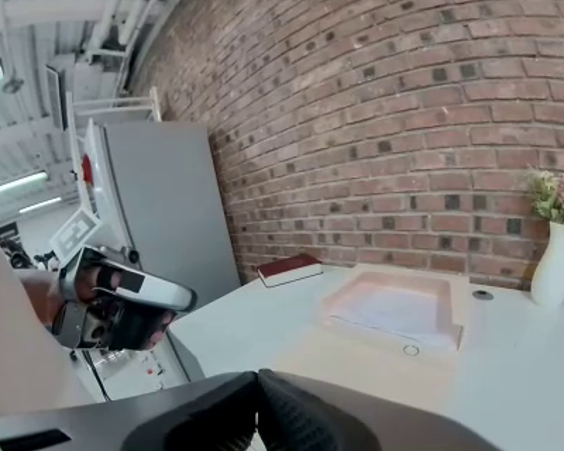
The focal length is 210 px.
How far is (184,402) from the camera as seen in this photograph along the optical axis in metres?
0.06

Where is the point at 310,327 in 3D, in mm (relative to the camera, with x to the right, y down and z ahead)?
(74, 244, 481)

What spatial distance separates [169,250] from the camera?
0.93 metres

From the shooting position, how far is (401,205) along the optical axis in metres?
0.68

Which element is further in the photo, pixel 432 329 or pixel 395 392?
pixel 432 329

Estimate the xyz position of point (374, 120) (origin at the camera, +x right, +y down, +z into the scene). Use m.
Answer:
(0.303, -0.348, 0.672)

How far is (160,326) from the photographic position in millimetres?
206

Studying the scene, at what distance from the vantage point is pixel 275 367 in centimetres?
36.7

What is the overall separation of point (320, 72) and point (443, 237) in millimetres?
700

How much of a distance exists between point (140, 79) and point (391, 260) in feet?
8.38

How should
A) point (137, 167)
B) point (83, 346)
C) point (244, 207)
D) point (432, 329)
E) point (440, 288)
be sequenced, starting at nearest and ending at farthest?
point (83, 346)
point (432, 329)
point (440, 288)
point (137, 167)
point (244, 207)

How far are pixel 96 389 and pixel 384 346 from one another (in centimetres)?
200.8

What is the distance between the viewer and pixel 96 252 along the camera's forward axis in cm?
18.3

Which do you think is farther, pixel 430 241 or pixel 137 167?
pixel 137 167

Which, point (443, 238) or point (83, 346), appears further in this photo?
point (443, 238)

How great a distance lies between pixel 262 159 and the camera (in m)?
1.01

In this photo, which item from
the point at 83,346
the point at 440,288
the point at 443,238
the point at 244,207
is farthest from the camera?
the point at 244,207

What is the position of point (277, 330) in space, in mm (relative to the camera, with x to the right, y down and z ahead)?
(-9, 262, 496)

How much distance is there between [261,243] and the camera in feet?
3.75

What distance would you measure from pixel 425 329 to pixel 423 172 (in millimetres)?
455

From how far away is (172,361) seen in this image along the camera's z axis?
0.88m

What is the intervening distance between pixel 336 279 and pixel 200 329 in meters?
0.49

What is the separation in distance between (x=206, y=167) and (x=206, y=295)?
0.70 metres
